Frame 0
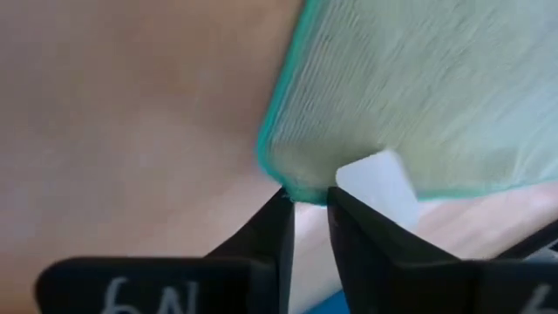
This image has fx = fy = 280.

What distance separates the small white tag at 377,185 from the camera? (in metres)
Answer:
about 0.146 metres
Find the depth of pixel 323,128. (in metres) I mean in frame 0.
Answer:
about 0.114 metres
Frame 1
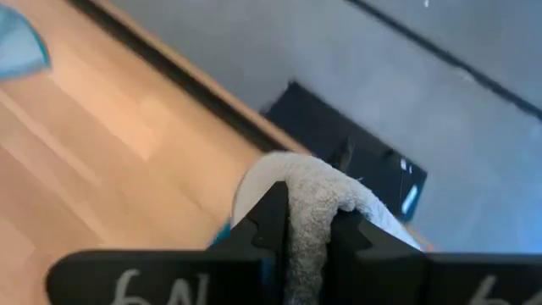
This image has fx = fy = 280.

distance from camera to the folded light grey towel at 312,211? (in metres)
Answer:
about 0.080 metres
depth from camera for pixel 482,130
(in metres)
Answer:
about 1.301 metres
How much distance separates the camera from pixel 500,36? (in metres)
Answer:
about 1.490 metres
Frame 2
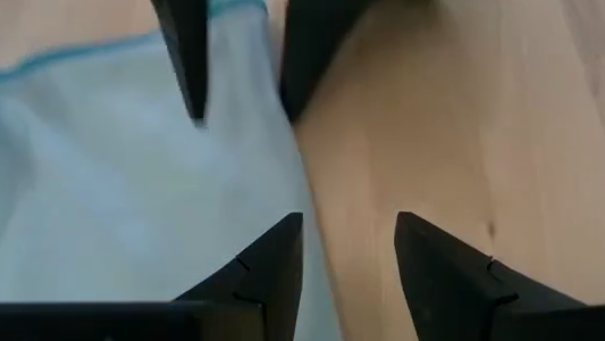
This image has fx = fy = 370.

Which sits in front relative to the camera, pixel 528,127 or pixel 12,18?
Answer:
pixel 528,127
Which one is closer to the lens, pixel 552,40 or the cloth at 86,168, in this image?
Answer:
pixel 552,40
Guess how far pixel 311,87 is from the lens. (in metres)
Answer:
about 0.176 metres
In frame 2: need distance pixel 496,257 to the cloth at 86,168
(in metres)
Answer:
about 0.198 metres
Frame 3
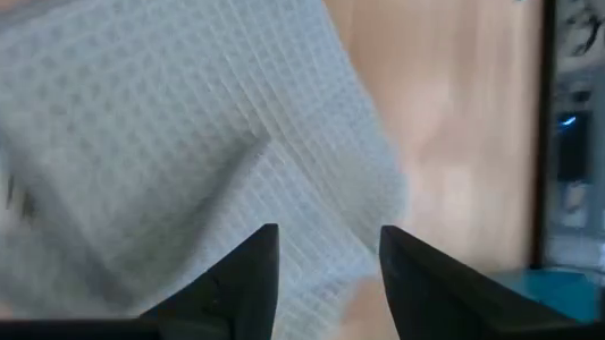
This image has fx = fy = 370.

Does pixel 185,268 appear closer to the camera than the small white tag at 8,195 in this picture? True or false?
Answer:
false
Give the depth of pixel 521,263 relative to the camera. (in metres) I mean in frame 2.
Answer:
about 0.132 metres
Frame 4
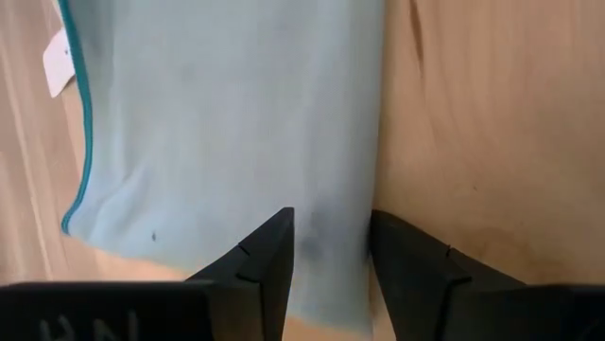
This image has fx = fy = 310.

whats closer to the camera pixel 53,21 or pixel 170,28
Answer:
pixel 170,28
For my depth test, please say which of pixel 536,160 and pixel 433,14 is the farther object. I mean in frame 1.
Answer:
pixel 433,14
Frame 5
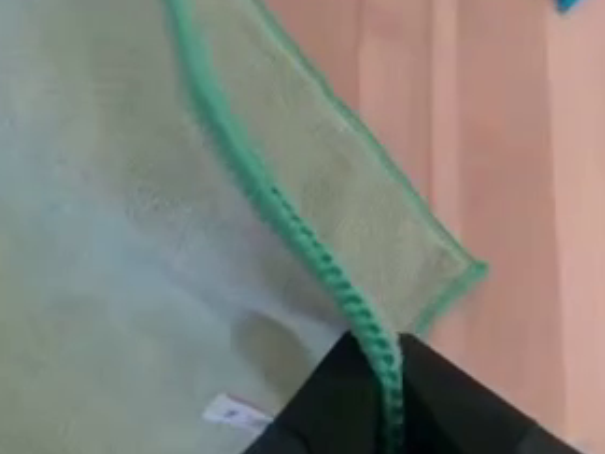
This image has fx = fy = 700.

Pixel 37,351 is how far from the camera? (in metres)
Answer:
about 0.199 metres
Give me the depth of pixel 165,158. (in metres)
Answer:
about 0.230 metres
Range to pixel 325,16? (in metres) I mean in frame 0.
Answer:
about 0.084 metres
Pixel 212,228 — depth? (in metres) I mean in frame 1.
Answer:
about 0.317 metres
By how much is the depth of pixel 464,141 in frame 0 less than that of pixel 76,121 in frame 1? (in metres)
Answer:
0.180 metres
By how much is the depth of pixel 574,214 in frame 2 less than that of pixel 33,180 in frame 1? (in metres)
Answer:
0.187 metres
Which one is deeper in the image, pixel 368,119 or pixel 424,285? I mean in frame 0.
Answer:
pixel 368,119
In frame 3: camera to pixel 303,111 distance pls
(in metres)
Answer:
about 0.211 metres
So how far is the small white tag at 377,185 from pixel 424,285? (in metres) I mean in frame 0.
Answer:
about 0.101 metres
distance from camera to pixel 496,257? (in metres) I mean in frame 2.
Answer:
about 0.135 metres
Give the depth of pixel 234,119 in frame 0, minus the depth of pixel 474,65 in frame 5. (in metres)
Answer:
-0.201 metres
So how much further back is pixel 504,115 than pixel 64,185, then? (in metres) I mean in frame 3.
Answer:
about 0.294 metres
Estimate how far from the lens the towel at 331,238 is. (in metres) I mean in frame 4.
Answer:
about 0.110 metres
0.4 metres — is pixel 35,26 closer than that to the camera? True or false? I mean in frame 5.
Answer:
true
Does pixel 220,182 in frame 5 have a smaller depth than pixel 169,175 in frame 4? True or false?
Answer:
false
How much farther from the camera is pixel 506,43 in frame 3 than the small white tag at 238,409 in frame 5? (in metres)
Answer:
0.208 metres
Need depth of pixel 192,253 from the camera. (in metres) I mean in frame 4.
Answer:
about 0.147 metres
